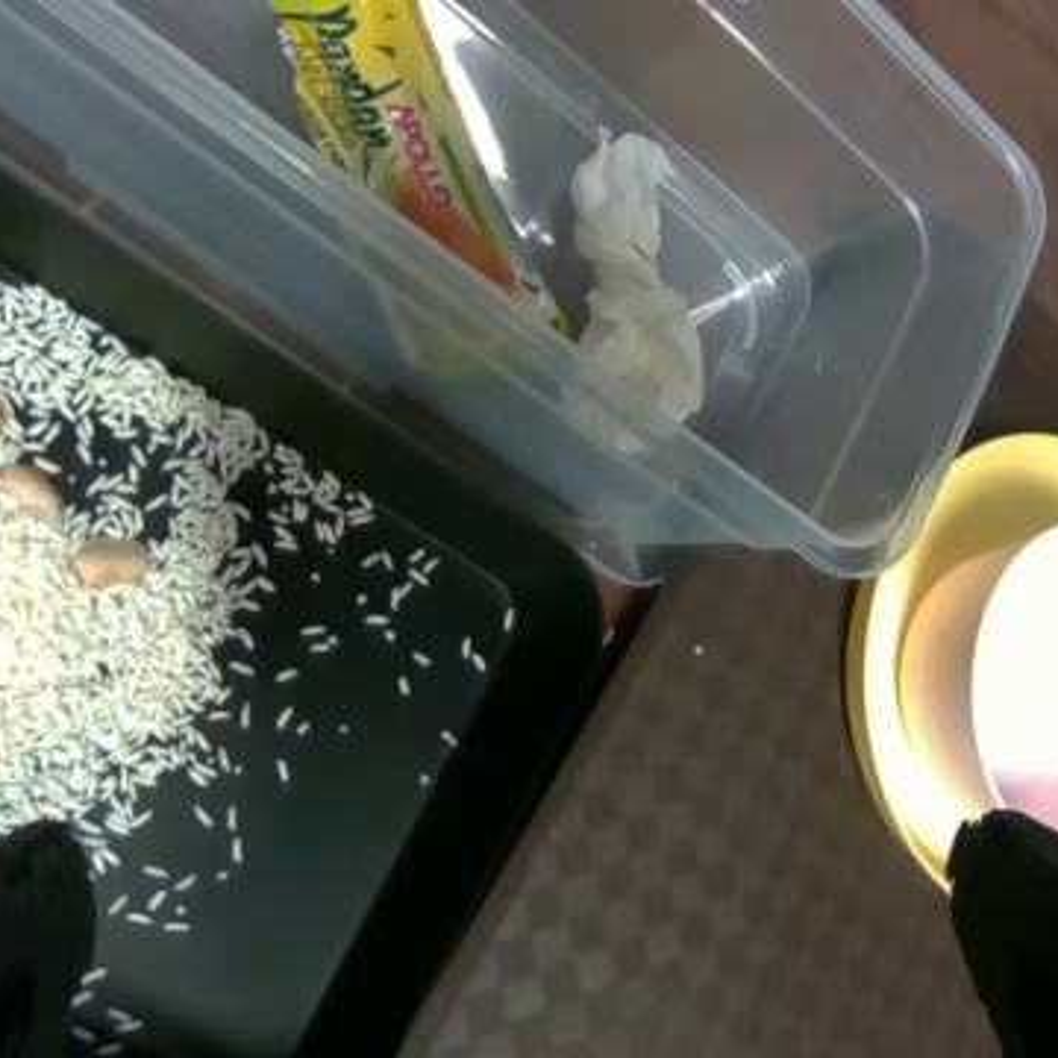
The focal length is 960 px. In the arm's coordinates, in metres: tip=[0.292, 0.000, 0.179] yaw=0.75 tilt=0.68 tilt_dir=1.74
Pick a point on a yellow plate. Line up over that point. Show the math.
Yellow plate: at (1033, 483)
Going straight down, the gripper lands at: (237, 709)
Offset right in the image ≈ 0.296 m
Offset up in the image ≈ 0.081 m
Image right, in the arm's axes = (cos(yaw), sin(yaw)) = (cos(0.75), sin(0.75)) = (0.732, 0.682)
Image up, in the arm's axes = (-sin(yaw), cos(yaw)) = (-0.682, 0.732)
Move = offset right × image right + offset up × image up = 0.296 × (0.732, 0.682) + 0.081 × (-0.682, 0.732) = (0.161, 0.261) m
New position = tip + move = (0.292, 0.000) + (0.161, 0.261) = (0.453, 0.261) m
Distance to move = √(0.161² + 0.261²) = 0.307 m
Lined up to begin with (within 0.02 m)? 0.307 ≥ 0.02, so no
